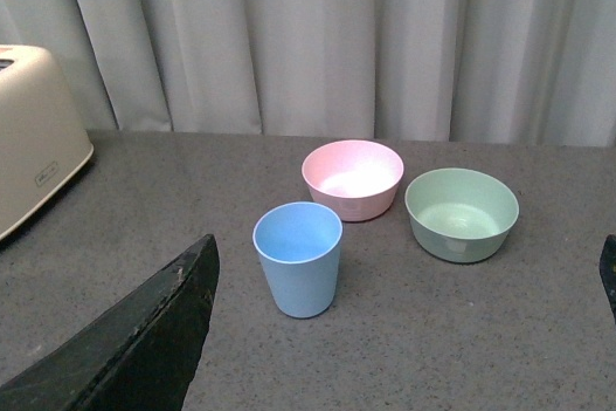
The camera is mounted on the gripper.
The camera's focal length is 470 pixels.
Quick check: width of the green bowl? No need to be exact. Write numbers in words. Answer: twelve centimetres
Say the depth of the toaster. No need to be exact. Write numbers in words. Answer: fifty-four centimetres
